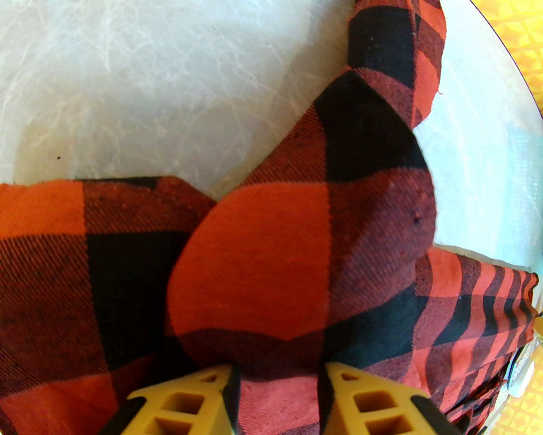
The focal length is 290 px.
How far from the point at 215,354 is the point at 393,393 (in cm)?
5.6

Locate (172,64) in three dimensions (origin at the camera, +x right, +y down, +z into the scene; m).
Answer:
(-0.034, -0.056, 0.082)

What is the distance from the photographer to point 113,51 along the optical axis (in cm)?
7.2

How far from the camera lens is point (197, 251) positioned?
78mm

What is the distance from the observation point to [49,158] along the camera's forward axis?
6.8 cm

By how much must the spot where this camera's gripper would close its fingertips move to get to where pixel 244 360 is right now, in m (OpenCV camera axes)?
(-0.003, -0.002, -0.008)

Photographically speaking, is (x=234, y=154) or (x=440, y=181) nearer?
(x=234, y=154)

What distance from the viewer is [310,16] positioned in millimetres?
101

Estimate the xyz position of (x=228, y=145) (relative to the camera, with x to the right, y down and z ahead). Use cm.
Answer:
(-1.5, -2.7, 9.4)

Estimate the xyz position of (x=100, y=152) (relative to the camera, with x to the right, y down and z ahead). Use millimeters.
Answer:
(-55, -23, 76)

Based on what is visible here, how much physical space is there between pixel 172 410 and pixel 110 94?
3.78 inches

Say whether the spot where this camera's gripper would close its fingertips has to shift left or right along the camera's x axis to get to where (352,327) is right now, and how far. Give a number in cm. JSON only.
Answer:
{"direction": "right", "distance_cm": 3.1}

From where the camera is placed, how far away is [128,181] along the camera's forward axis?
0.263 ft

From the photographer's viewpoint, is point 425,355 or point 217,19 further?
point 425,355

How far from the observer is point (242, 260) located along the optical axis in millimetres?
77

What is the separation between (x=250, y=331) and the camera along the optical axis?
80 millimetres

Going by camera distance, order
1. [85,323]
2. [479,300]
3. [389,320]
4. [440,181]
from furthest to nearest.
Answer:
[479,300]
[440,181]
[389,320]
[85,323]

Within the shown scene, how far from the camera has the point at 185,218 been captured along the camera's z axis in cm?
8.5

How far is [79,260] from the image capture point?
66mm

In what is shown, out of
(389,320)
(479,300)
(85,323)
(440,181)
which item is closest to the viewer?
(85,323)

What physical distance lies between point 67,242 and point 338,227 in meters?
0.078

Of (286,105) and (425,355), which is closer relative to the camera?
(286,105)

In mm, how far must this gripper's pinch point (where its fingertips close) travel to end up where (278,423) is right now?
45

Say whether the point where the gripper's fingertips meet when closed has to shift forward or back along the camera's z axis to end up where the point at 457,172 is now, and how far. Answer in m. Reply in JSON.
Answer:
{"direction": "forward", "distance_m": 0.064}

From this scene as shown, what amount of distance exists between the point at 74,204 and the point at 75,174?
1.4cm

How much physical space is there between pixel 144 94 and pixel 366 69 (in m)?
0.080

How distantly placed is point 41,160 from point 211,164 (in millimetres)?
61
